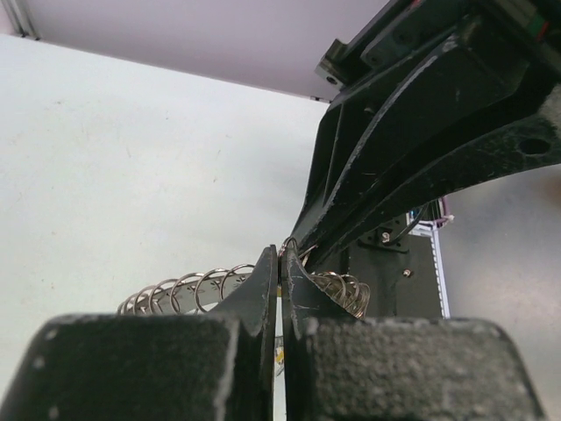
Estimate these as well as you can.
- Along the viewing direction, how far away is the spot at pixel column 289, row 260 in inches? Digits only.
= 4.9
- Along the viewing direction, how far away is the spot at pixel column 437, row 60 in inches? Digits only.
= 3.6
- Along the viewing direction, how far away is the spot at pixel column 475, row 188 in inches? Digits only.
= 22.4
